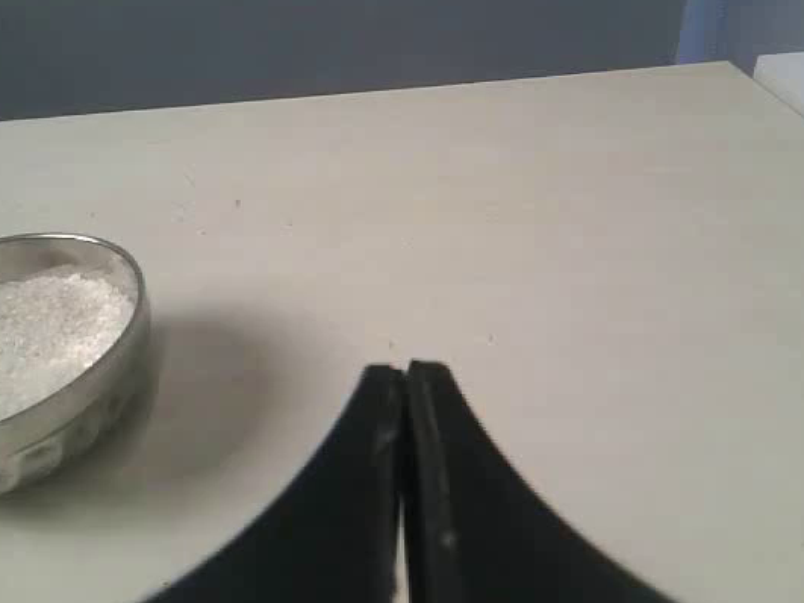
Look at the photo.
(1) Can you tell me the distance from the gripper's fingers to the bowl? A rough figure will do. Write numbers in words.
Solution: Two hundred twenty-two millimetres
